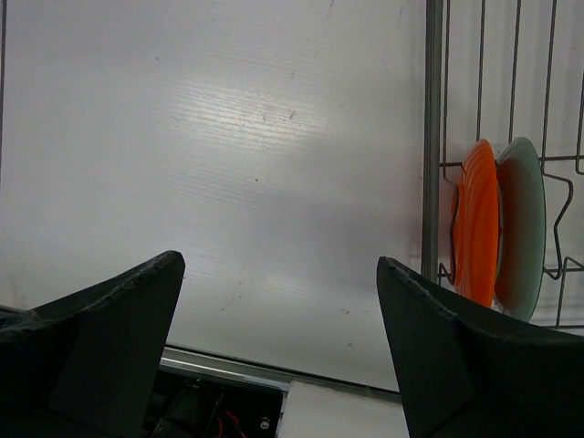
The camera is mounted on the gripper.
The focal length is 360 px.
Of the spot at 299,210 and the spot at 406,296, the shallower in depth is the spot at 406,296.
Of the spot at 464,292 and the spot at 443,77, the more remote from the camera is the spot at 443,77.
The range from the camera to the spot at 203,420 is 36.4 centimetres.
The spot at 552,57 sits 32.2 centimetres from the camera.
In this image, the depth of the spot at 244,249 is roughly 37.9 centimetres.
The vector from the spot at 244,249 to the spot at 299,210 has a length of 7.2 centimetres.
